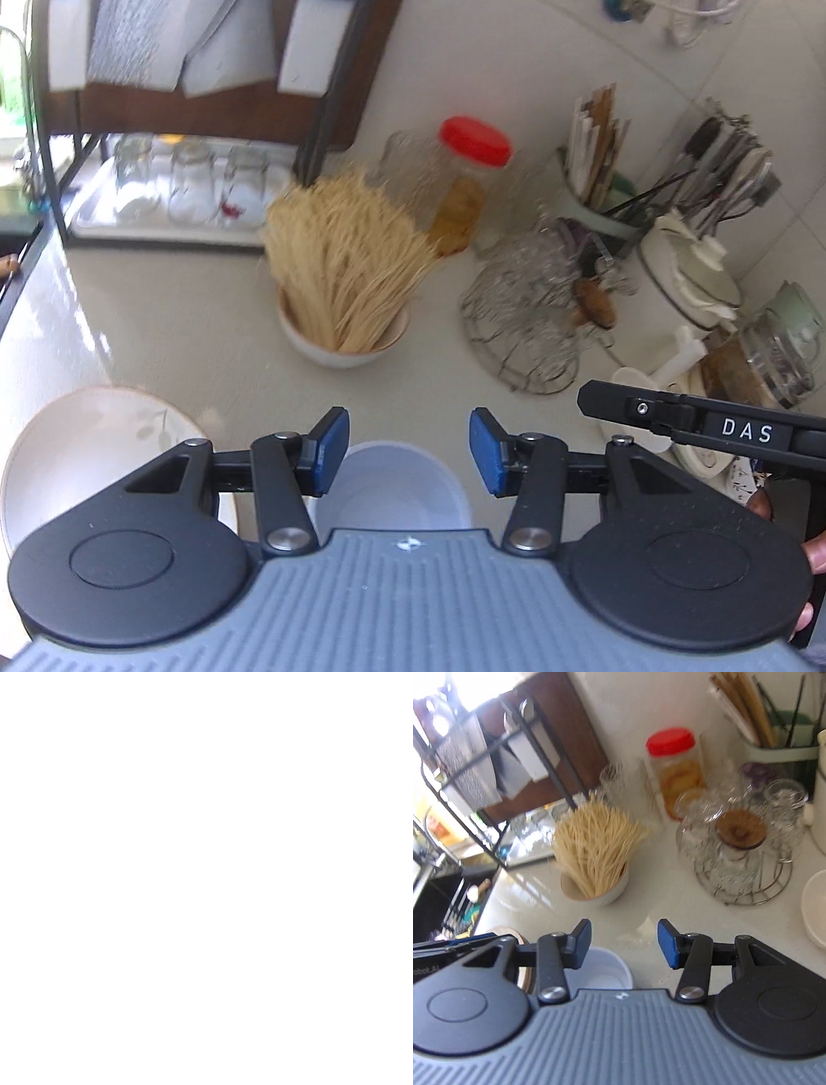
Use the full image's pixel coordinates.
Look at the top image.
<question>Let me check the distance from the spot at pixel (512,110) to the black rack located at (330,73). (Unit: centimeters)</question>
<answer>28.5 centimetres</answer>
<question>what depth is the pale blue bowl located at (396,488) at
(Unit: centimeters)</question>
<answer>32.0 centimetres</answer>
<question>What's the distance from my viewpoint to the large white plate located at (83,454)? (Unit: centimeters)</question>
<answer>23.0 centimetres</answer>
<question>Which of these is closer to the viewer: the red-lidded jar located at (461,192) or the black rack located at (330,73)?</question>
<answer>the black rack</answer>
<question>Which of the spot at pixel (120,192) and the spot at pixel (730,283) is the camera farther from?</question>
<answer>the spot at pixel (730,283)</answer>
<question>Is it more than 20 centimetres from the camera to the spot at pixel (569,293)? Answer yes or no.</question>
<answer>yes</answer>
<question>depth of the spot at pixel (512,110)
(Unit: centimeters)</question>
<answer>47.0 centimetres</answer>
